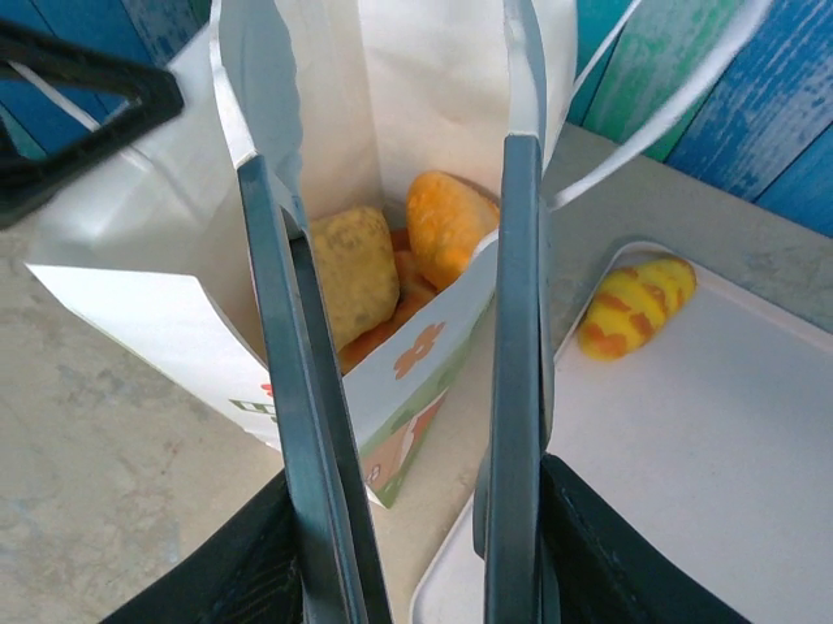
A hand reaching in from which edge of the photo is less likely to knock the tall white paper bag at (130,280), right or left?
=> Right.
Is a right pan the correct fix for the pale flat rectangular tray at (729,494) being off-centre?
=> Yes.
